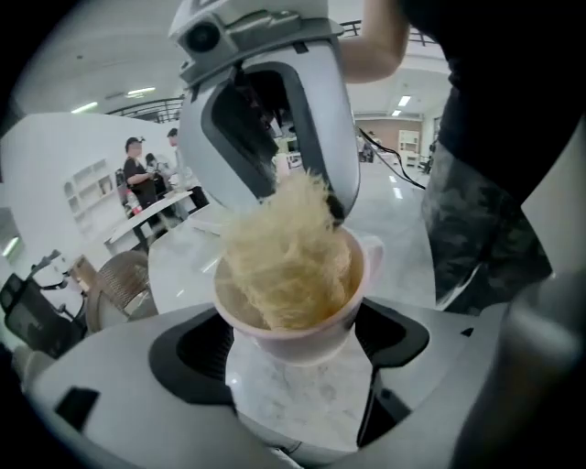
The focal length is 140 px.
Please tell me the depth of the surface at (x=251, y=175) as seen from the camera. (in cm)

Somewhere near 6.2 centimetres.

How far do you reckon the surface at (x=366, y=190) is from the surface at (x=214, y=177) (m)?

I get 0.435 metres.

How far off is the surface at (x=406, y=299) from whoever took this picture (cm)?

It's roughly 11.6 centimetres from the lens.

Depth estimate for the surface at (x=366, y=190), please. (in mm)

That's 391 millimetres.

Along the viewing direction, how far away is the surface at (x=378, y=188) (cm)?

Approximately 39.2 centimetres.

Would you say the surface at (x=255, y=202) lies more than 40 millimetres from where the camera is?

Yes

